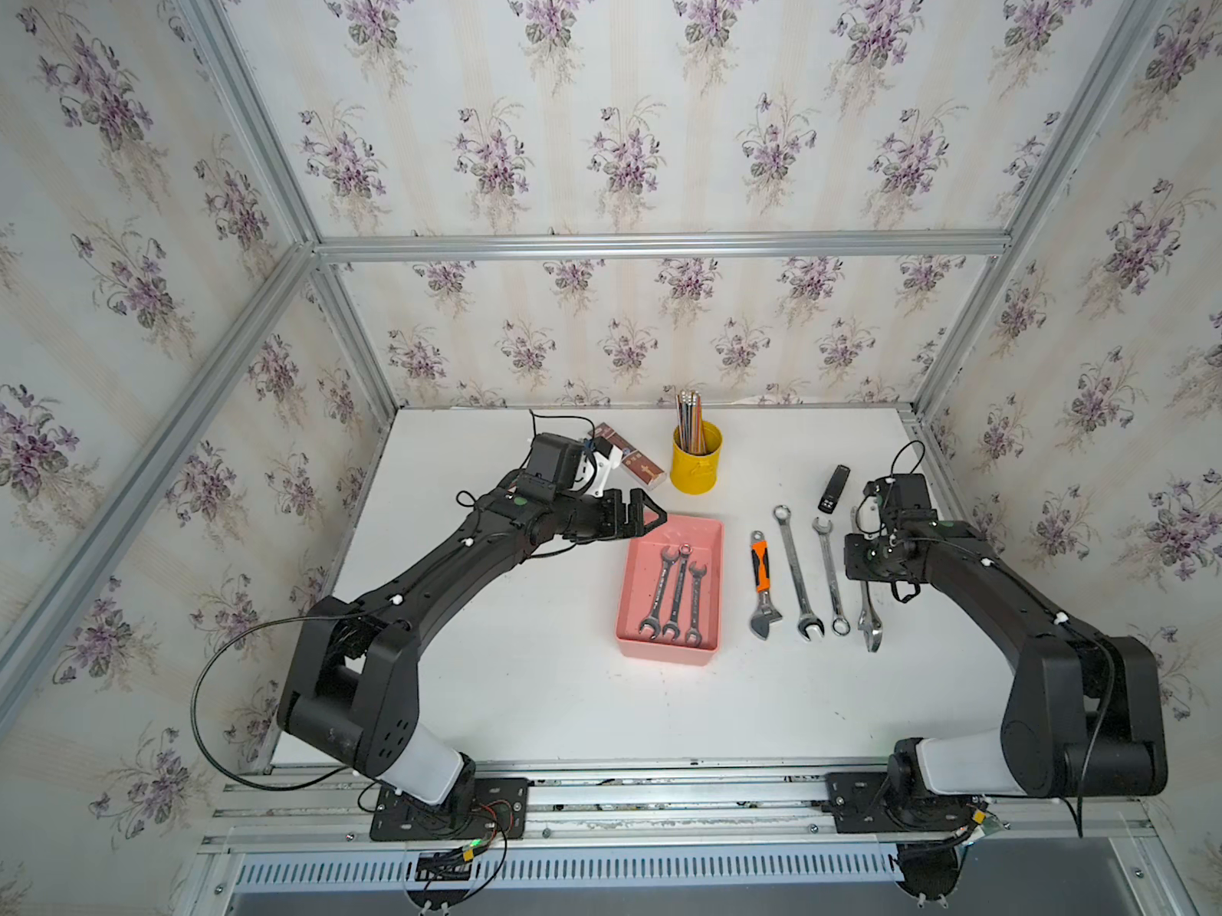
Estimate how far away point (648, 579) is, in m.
0.965
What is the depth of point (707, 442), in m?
1.075
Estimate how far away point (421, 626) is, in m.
0.465
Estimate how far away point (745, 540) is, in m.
1.020
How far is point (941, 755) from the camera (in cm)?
62.0
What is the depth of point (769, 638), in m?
0.901
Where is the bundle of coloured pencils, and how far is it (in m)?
(691, 406), 1.013 m
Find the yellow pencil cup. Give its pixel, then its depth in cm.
(689, 472), 102.4 cm
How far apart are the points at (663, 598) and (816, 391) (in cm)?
61.6
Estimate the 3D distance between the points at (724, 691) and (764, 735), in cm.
8.2
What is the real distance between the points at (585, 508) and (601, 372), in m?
0.527
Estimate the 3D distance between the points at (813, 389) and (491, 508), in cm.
87.1
